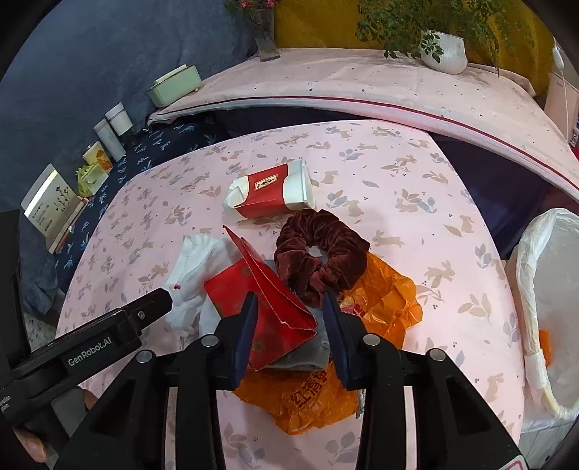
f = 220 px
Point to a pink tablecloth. [416, 202]
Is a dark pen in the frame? no
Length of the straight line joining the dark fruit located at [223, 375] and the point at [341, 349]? The camera can't see the dark fruit from here.
